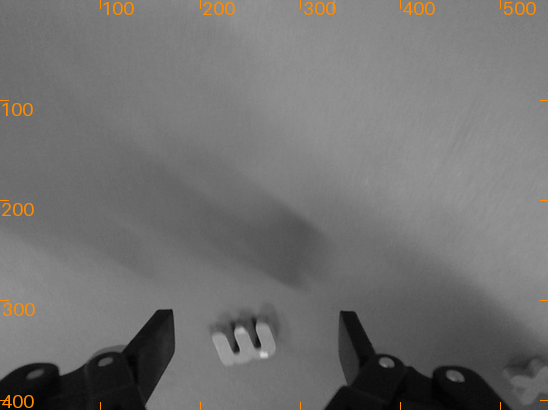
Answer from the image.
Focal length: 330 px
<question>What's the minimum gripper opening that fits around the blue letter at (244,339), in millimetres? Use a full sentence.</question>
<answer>Edge to edge, the blue letter at (244,339) spans 26 mm.</answer>
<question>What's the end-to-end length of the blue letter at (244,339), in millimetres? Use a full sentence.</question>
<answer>The maximum extent of the blue letter at (244,339) is roughly 38 mm.</answer>
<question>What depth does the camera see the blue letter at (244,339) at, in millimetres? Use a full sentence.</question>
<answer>The blue letter at (244,339) is at a depth of 196 mm.</answer>
